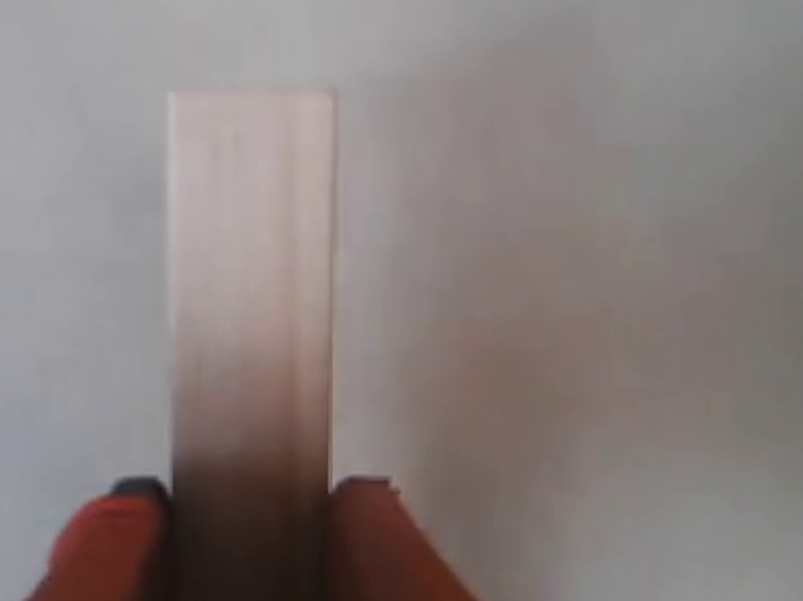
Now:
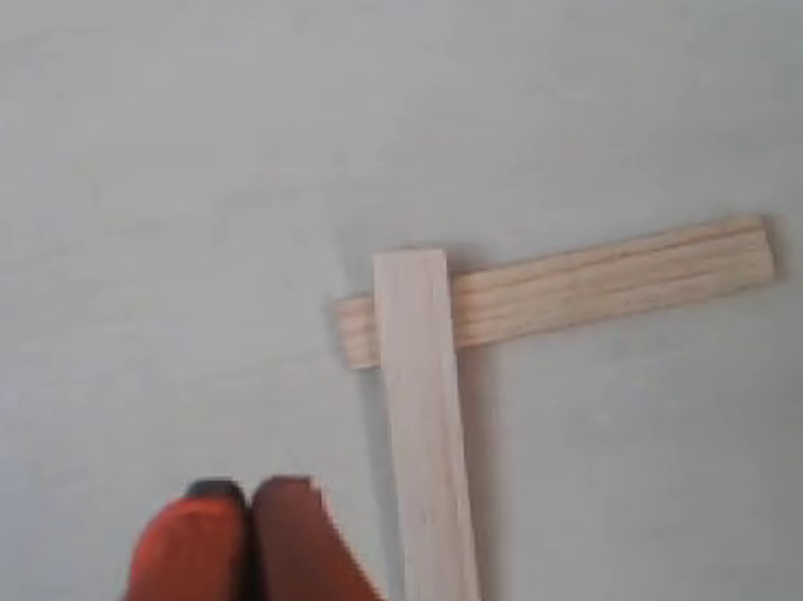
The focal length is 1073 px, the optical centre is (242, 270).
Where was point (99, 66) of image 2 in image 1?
out of view
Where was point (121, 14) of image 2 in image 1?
out of view
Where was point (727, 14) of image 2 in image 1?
out of view
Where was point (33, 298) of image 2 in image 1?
out of view
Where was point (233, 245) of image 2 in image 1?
out of view
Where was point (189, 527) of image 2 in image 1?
on the gripper
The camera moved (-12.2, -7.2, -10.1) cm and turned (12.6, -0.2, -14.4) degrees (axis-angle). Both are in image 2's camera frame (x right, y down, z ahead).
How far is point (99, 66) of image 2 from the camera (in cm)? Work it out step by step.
Same point in image 1: out of view, so can't triangulate
Depth by eye: about 28.1 cm
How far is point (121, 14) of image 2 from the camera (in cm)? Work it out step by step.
Same point in image 1: out of view, so can't triangulate
Depth by eye: about 28.4 cm
